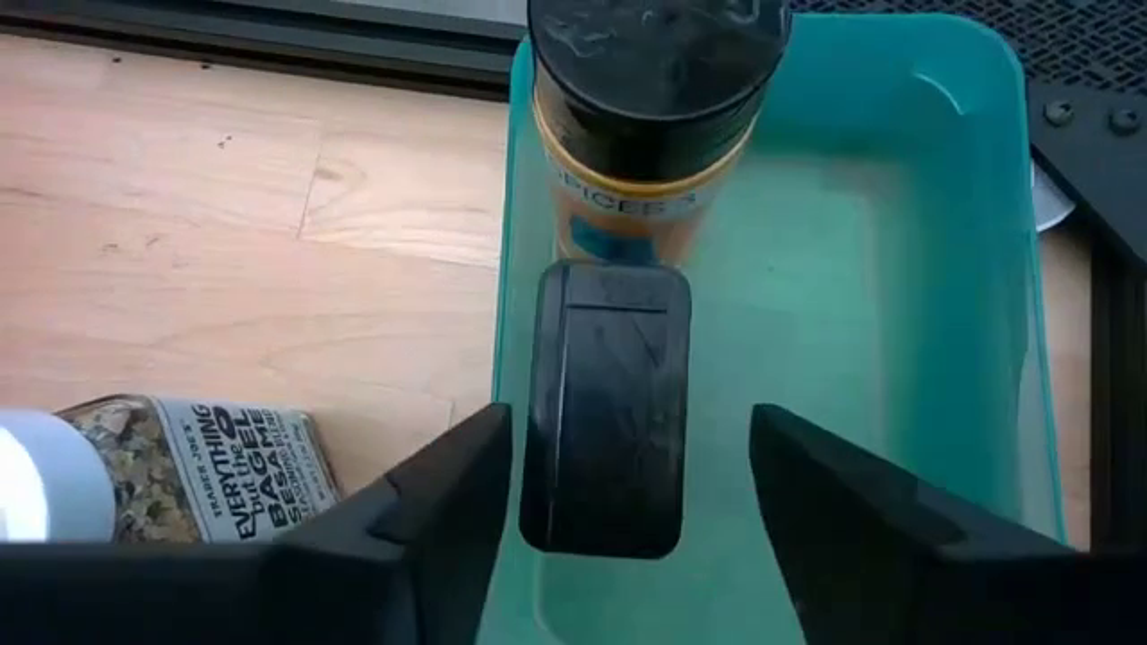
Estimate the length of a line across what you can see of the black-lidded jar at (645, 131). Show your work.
Physical size ≈ 3.9 cm
Edges: (540, 131), (750, 131)
Size in the image = 750 − 540 = 210 px
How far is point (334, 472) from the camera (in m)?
0.191
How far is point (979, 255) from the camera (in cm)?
15.9
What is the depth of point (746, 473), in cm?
18.8
